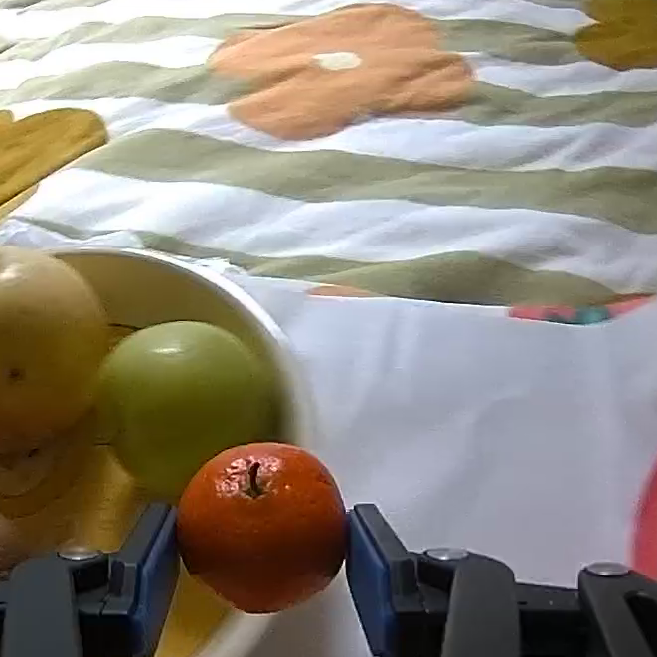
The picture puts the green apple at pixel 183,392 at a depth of 21.8 cm.
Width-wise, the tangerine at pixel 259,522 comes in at 3.0 cm.
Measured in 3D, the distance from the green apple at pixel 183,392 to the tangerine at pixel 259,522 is 9.7 cm.
